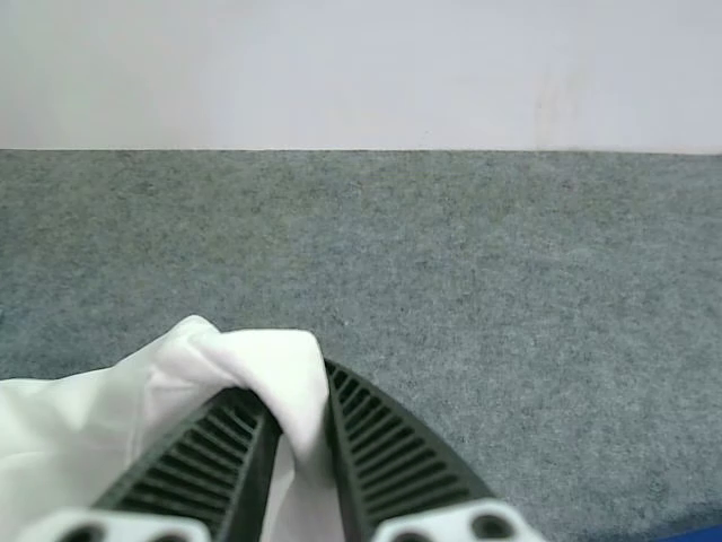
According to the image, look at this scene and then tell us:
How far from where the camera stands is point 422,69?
500mm

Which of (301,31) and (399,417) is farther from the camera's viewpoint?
(301,31)

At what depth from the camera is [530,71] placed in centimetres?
50.4

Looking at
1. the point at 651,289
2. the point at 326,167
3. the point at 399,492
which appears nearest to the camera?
the point at 399,492

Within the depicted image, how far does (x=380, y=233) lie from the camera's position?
47.2cm

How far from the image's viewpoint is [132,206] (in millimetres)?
494

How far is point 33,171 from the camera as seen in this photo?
523mm

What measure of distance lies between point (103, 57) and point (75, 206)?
0.144 metres

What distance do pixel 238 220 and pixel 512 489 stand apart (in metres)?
0.325

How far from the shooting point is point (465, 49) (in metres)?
0.486

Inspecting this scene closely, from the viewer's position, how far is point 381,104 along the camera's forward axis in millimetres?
528

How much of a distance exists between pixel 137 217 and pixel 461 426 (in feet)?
1.153

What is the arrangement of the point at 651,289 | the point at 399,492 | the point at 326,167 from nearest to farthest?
the point at 399,492
the point at 651,289
the point at 326,167

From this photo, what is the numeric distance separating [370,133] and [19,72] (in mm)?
350

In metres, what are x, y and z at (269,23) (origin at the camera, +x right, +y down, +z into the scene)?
(-0.090, -0.224, 0.462)

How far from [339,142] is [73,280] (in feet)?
0.967

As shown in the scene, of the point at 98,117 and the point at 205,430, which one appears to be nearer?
the point at 205,430

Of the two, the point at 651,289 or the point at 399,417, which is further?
the point at 651,289

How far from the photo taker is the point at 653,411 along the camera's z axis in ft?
1.220

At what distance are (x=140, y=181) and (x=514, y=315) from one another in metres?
0.384

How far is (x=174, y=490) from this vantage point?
0.277 feet

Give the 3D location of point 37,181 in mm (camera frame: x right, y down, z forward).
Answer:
(-333, -91, 514)

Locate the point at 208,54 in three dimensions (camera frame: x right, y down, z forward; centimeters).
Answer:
(-15.1, -20.5, 48.3)
